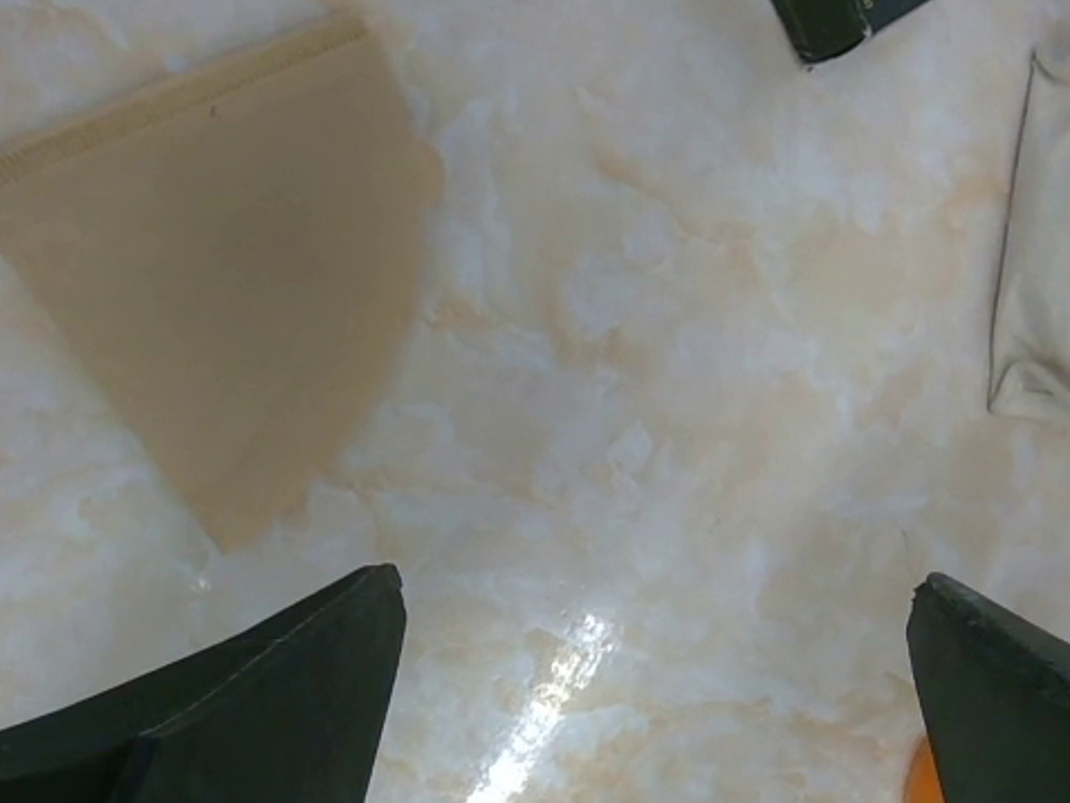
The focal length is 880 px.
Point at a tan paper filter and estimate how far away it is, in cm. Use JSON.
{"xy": [216, 236], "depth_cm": 24.3}
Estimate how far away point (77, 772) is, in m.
0.07
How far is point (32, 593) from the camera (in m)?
0.23
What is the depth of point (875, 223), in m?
0.33
